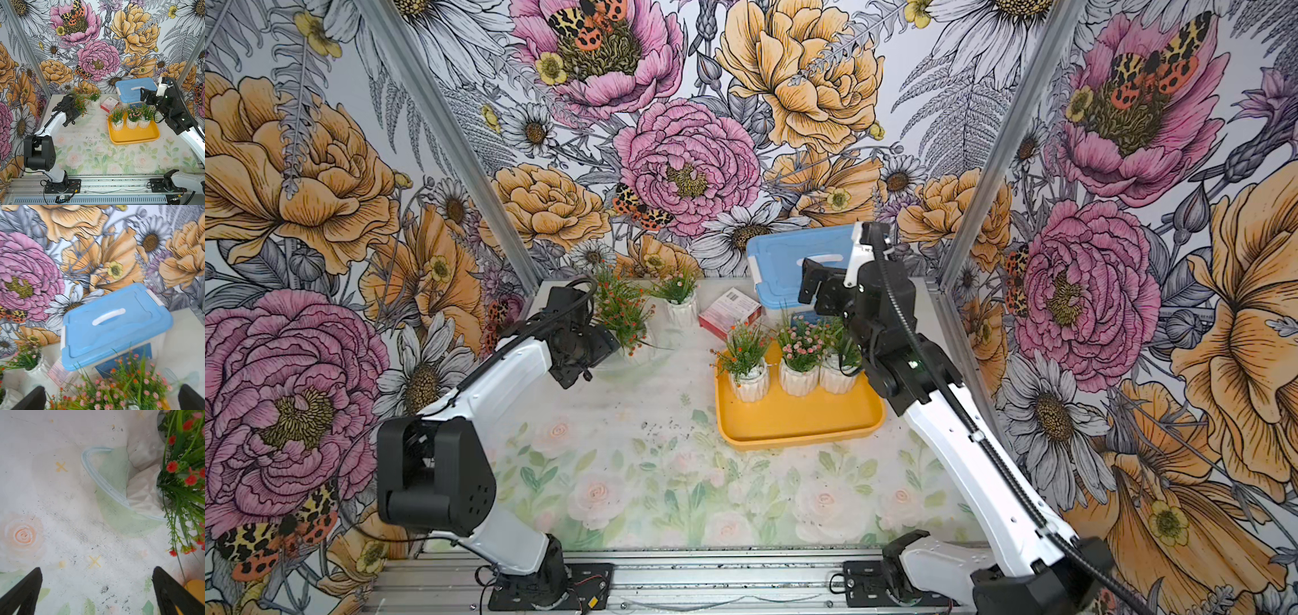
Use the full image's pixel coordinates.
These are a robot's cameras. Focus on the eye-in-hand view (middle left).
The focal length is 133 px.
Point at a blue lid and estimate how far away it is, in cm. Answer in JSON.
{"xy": [115, 325], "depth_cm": 39.0}
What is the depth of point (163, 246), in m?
0.469
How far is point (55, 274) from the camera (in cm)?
51.0
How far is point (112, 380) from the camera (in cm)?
33.2
